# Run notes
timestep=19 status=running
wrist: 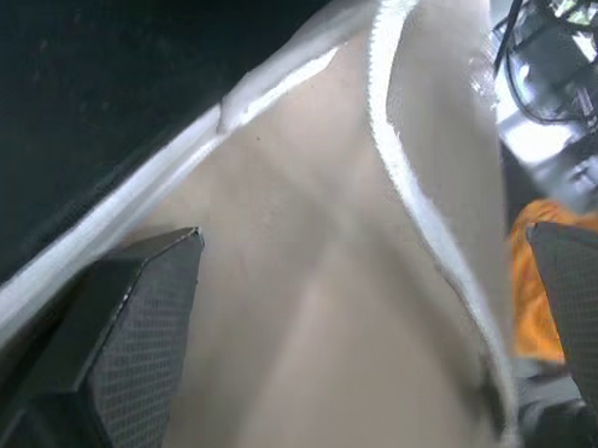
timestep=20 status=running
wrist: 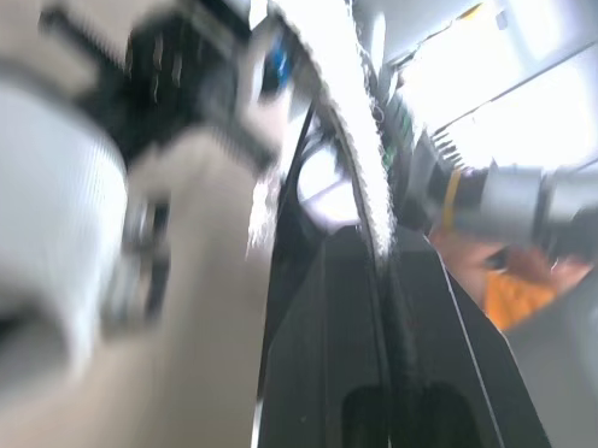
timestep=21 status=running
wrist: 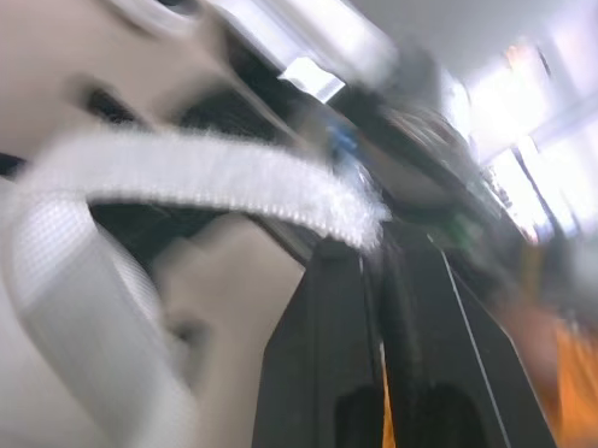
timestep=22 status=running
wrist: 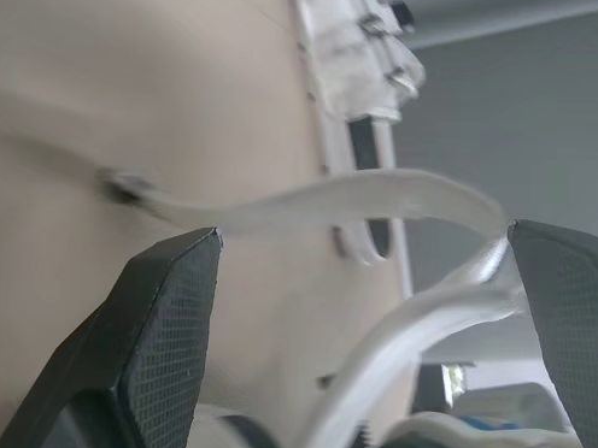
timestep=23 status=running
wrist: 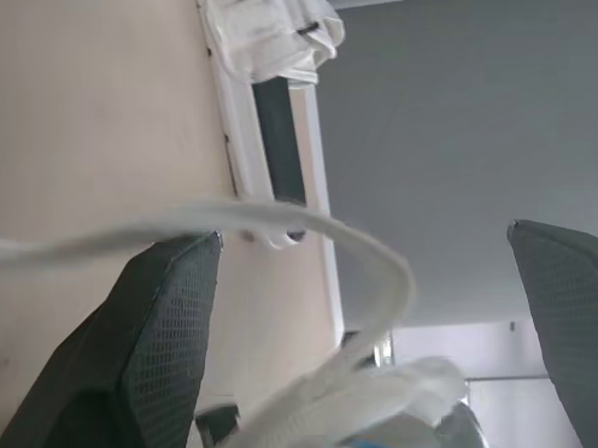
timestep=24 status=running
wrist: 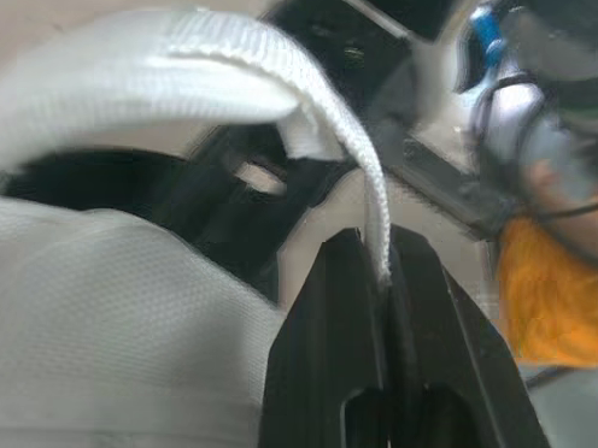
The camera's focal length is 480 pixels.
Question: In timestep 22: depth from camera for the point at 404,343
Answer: 3.5 inches

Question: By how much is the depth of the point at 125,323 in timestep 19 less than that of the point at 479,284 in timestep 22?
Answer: 1.0 inches

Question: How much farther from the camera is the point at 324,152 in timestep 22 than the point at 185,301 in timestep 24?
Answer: 9.4 inches

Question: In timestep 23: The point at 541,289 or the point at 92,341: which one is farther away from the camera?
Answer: the point at 541,289

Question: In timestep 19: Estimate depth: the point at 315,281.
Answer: 4.7 inches

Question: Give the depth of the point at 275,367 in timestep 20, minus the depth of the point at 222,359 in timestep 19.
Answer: -1.3 inches

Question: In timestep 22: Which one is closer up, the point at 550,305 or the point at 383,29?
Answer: the point at 550,305

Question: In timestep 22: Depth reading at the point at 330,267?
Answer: 13.2 inches

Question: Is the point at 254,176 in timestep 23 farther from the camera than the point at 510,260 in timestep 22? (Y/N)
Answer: Y

